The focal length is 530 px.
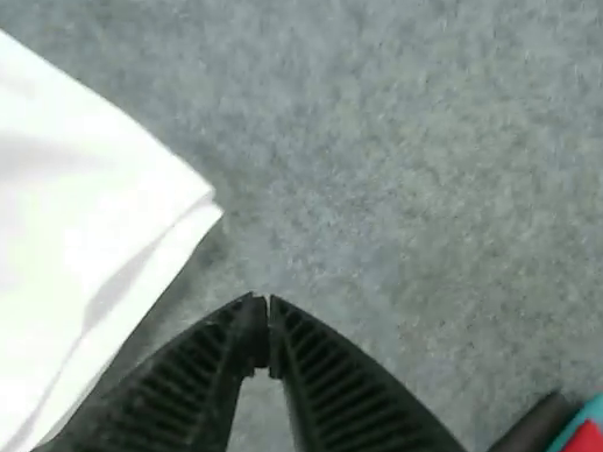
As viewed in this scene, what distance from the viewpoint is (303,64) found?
0.719 feet

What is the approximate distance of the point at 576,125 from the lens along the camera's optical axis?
0.241m

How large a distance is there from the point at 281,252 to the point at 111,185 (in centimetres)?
7.4

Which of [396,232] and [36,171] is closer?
[36,171]

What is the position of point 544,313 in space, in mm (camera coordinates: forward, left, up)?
(249, -114, -41)

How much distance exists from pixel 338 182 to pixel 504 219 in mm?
79

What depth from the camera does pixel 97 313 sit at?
21.2 cm

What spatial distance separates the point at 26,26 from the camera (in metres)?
0.201

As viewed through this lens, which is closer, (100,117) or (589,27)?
(100,117)

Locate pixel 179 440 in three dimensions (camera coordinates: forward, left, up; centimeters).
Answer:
(8.5, 2.0, -3.5)

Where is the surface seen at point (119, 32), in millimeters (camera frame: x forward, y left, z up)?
(207, 70, 75)

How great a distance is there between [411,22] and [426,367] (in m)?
0.152

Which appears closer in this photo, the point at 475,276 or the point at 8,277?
the point at 8,277

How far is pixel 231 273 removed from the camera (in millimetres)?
224

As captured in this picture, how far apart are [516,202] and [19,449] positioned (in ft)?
0.763

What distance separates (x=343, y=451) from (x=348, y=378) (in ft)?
0.059

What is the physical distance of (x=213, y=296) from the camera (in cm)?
22.4

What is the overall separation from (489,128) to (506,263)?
0.062 m

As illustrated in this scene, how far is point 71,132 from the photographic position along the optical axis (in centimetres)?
20.4

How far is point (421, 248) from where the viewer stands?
23.6 cm

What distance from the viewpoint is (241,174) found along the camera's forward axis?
220mm
